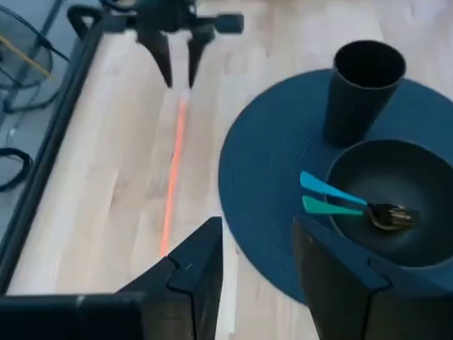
- gripper line to the cup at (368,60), vertical (wrist cam): Up 5.8 cm.
- the teal handle at (311,183) offset from gripper (L/R): Right 7.8 cm.
- sideways alignment to the cup: Right 15.9 cm.
- fingertip-to-orange stick lateral offset: Left 9.1 cm.
